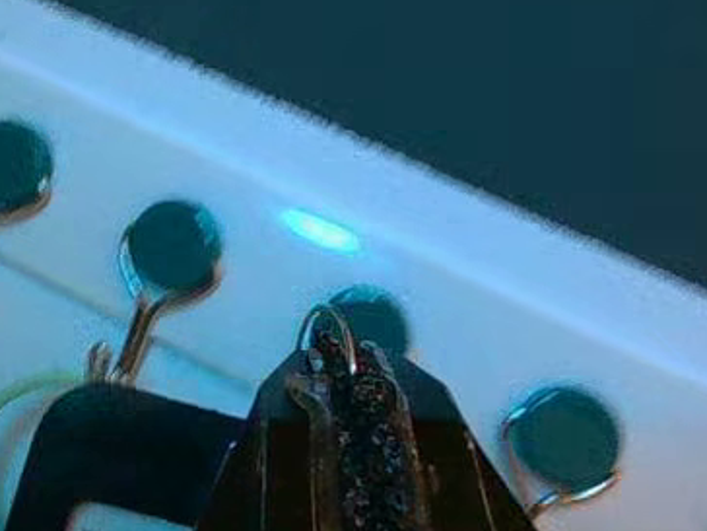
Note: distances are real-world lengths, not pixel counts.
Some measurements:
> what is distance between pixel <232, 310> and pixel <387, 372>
6.6 cm
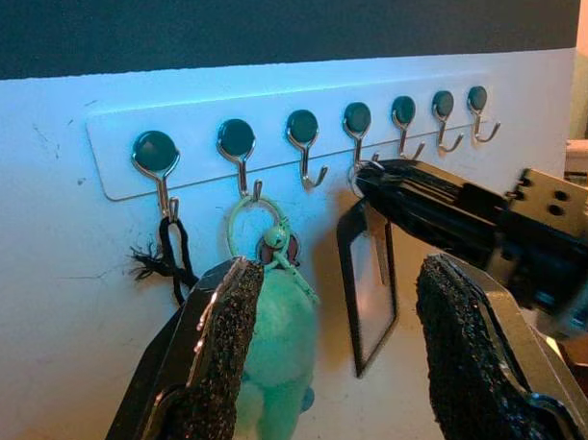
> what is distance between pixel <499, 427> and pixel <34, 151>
17.7 cm
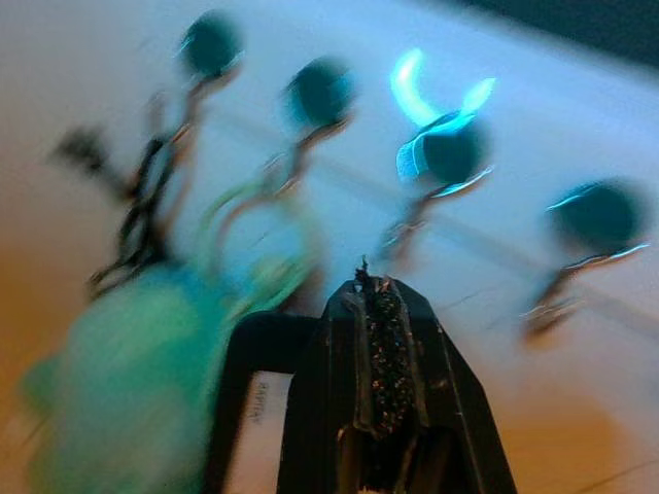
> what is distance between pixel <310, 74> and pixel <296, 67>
0.6 cm
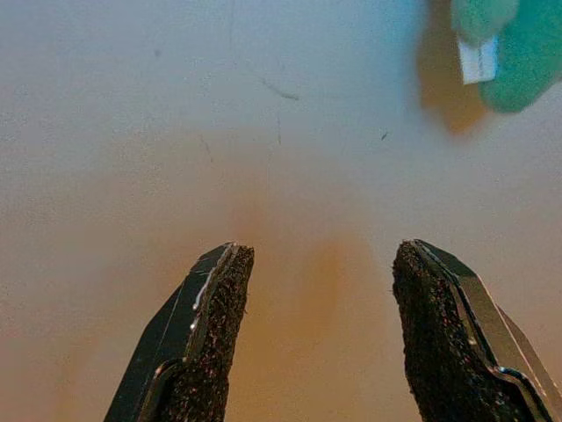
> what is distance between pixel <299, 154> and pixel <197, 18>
5.9 cm
